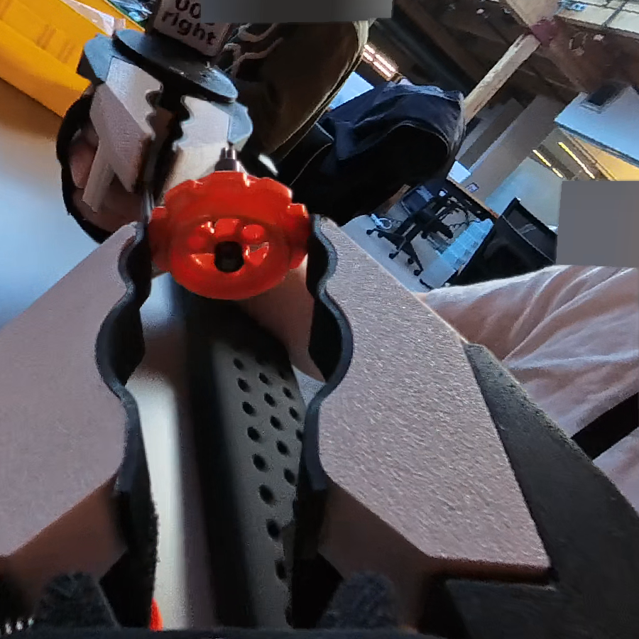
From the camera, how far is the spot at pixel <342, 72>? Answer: 42.8 in.
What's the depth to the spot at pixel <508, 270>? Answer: 78.9 in.
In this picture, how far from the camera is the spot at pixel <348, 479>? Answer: 2.9 in.
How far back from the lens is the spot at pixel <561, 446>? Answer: 3.3 in.
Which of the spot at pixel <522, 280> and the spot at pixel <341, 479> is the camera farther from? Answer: The spot at pixel <522, 280>.
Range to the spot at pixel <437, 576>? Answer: 2.6 in.
